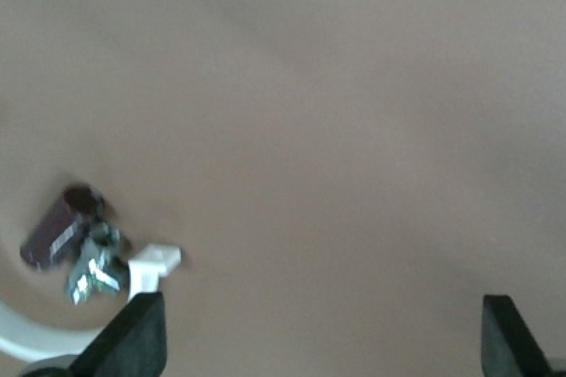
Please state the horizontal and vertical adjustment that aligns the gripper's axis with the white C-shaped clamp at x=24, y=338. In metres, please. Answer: left: 0.24, down: 0.12
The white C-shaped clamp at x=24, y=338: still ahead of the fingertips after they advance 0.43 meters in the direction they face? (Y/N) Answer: N
